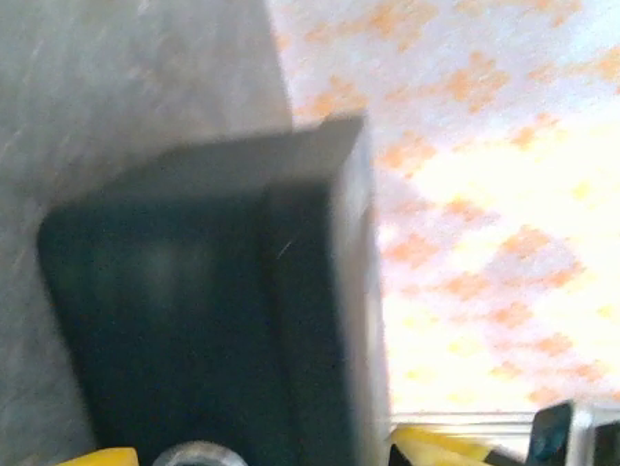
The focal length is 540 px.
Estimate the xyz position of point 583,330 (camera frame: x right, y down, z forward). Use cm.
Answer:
(37.0, 13.3, 75.8)

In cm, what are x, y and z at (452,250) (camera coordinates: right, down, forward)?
(16.9, 2.2, 66.3)

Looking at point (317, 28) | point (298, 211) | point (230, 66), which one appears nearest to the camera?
point (298, 211)

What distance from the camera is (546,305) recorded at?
727 millimetres

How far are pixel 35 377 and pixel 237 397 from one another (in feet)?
0.161

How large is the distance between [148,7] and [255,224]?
136mm

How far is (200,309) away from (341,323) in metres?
0.032

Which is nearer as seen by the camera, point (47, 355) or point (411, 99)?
point (47, 355)

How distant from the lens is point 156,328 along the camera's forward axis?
12.6 cm

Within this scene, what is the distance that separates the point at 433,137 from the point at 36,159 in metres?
0.468

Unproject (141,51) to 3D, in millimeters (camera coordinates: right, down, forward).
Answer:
(-62, -66, 198)

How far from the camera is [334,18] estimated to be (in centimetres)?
47.2

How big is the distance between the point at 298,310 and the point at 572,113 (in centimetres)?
49.6

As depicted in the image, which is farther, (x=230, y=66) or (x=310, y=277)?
(x=230, y=66)

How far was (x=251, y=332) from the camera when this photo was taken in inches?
4.77

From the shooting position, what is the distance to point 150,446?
13.9 centimetres

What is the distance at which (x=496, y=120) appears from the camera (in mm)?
538

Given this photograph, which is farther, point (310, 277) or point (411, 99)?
point (411, 99)

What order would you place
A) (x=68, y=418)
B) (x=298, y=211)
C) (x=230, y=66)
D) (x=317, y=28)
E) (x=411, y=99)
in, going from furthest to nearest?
1. (x=411, y=99)
2. (x=317, y=28)
3. (x=230, y=66)
4. (x=68, y=418)
5. (x=298, y=211)

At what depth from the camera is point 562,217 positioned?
620mm

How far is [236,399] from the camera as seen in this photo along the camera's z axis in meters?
0.128

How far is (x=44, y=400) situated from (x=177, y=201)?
0.059m

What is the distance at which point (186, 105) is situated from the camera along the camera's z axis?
0.238 meters
